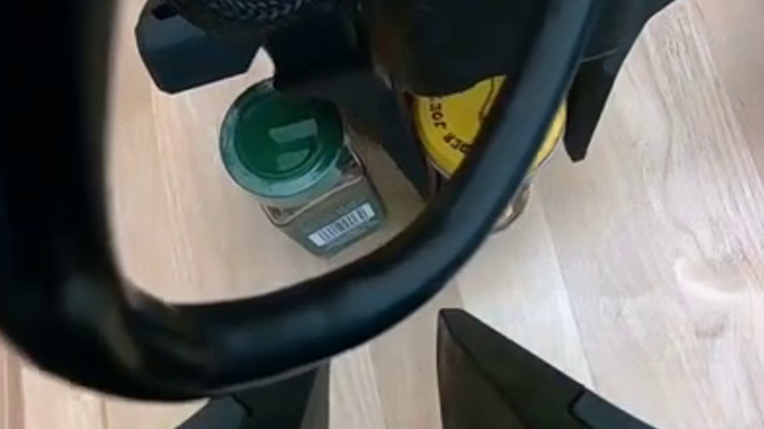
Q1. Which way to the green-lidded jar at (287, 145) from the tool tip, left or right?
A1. Left

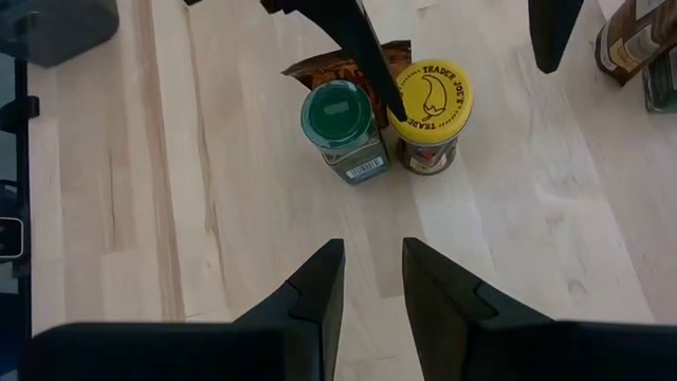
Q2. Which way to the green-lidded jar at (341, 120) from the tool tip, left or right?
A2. Left

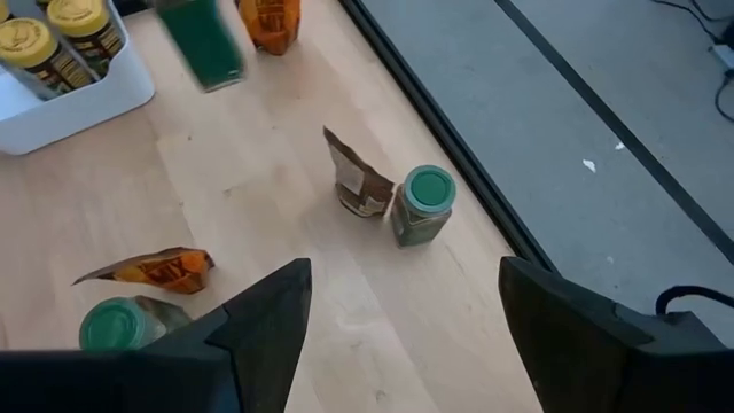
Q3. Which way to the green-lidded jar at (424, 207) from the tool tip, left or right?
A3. Right

